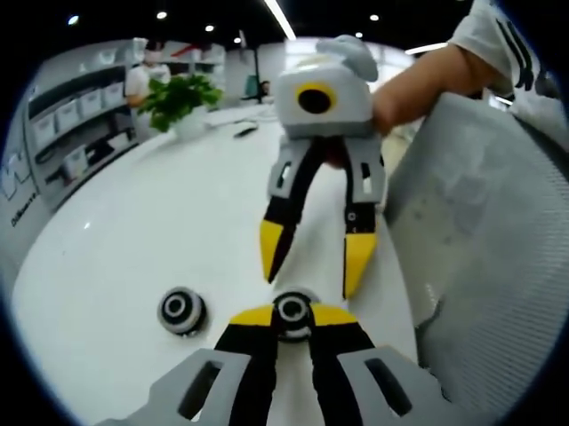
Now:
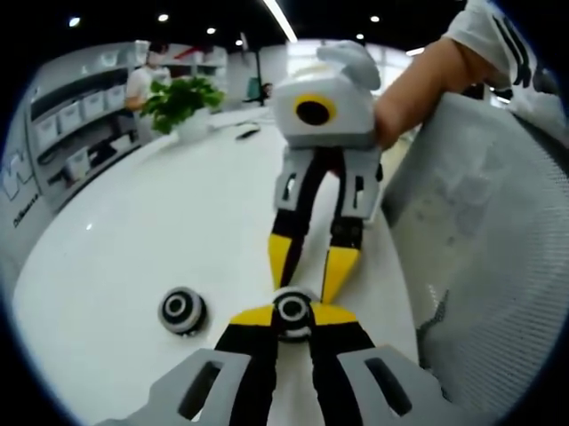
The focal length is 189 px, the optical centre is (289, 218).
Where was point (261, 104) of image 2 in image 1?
[259, 101]
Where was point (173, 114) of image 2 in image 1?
[171, 111]
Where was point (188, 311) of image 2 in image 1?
[187, 311]
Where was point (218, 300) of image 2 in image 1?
[218, 300]
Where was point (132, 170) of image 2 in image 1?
[130, 169]
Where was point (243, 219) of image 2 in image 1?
[241, 218]
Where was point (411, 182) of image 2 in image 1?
[409, 181]
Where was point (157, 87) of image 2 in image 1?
[155, 85]
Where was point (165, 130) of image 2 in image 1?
[163, 128]
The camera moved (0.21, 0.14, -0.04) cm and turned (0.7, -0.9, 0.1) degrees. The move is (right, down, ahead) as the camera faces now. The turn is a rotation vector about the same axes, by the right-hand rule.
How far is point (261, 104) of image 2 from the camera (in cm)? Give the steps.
In image 1: (259, 101)
Lens distortion: too large to triangulate
Depth ≈ 173.3 cm
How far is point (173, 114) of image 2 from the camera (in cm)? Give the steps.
In image 1: (171, 111)
Lens distortion: too large to triangulate
Depth ≈ 53.1 cm
